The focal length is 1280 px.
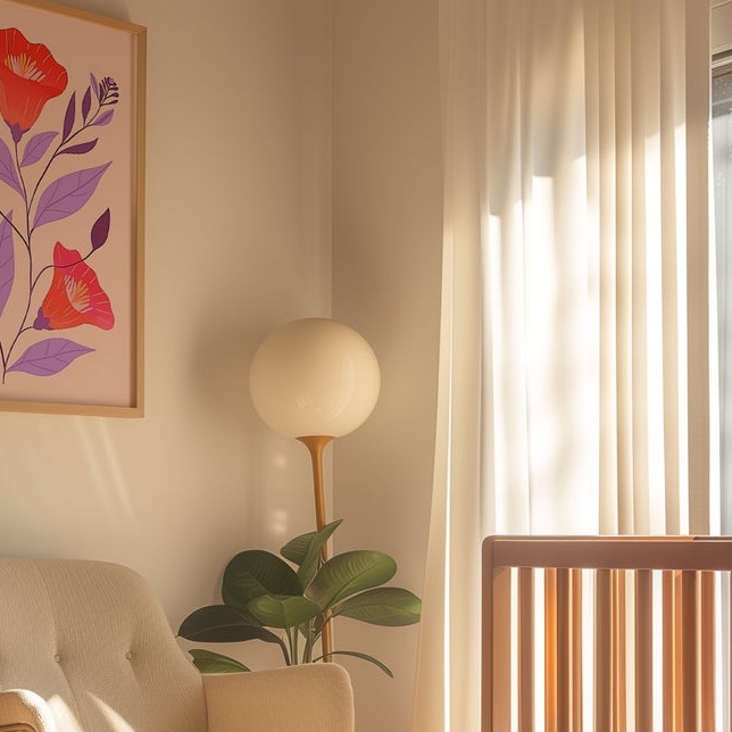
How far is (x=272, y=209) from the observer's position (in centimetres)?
338

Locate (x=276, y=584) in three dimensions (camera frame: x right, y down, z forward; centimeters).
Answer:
(-20, 51, 293)

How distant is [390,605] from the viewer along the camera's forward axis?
296cm

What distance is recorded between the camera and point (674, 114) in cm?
271

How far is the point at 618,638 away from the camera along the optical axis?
2.27 m

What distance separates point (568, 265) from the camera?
9.42 ft

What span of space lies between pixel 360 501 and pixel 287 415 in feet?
1.54

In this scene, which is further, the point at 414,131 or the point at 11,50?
the point at 414,131

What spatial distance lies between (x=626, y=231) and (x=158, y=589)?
4.27 feet

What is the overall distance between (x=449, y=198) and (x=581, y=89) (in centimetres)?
40

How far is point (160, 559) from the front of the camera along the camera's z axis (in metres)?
2.98

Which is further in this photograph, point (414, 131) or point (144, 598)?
point (414, 131)

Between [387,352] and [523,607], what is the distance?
1.41 metres

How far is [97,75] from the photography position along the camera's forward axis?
2973 mm

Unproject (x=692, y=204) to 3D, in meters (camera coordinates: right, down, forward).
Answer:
(0.63, -0.30, 2.66)

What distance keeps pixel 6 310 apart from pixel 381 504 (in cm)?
111

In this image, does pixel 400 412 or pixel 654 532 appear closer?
pixel 654 532

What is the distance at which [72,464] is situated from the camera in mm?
2835

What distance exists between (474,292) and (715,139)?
599mm

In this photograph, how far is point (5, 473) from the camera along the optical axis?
2.71 metres

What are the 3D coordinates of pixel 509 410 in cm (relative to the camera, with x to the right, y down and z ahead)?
(32, 11, 294)
